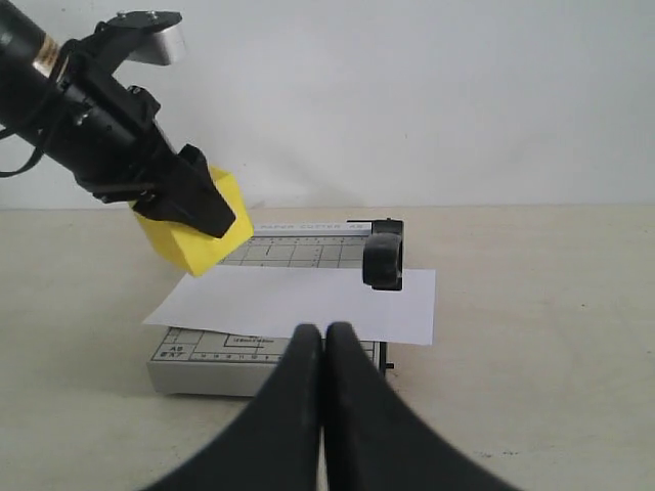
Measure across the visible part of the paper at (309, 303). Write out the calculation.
Physical size ≈ 24.2 cm
Opposite edges: (163, 300), (433, 307)
Size in pixels = √((433 − 163)² + (307 − 300)²) = 270 px
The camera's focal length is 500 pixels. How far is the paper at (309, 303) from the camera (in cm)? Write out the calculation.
Depth = focal length × physical size ÷ size in pixels = 500 × 24.2 ÷ 270 = 44.8 cm
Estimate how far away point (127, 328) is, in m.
0.500
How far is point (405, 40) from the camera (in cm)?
60.2
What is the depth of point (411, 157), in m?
0.670
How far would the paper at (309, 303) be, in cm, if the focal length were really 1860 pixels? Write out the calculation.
Depth = focal length × physical size ÷ size in pixels = 1860 × 24.2 ÷ 270 = 166.7 cm
